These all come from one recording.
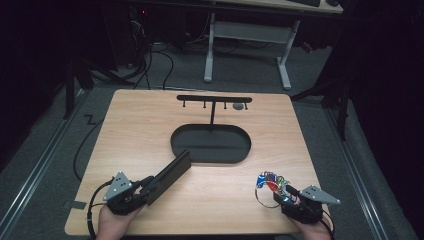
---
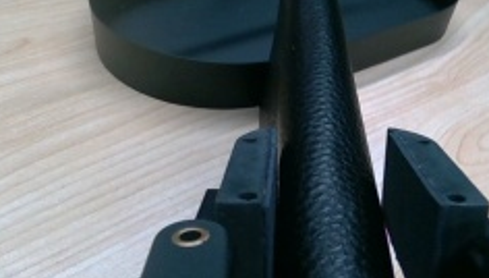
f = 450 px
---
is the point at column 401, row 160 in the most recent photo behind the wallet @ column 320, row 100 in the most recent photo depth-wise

Nope.

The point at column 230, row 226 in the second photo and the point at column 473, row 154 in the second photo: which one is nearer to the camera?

point at column 230, row 226 in the second photo

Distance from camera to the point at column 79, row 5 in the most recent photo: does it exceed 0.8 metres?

Nope.

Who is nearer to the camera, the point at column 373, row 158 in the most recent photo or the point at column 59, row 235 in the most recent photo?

point at column 59, row 235 in the most recent photo

